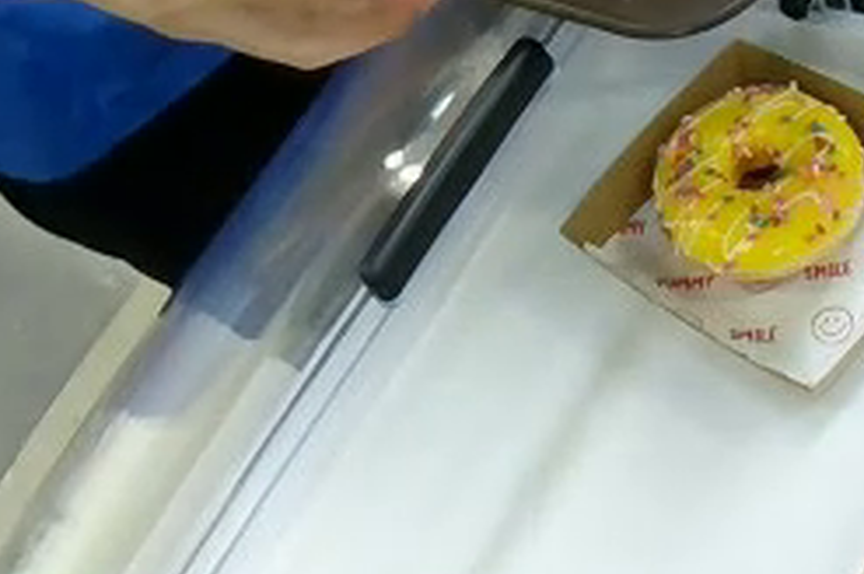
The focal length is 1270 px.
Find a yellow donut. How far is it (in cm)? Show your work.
Position in the image: (764, 176)
Endpoints: (666, 229), (854, 136)
Span in pixels = √((854 − 666)² + (229 − 136)²) = 210 px
Real span ≈ 9.1 cm
Distance = focal length × real span / span in pixels = 1270 × 9.1 / 210 = 55.0 cm
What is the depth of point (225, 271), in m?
0.59
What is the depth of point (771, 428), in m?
0.51
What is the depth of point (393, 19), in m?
0.44
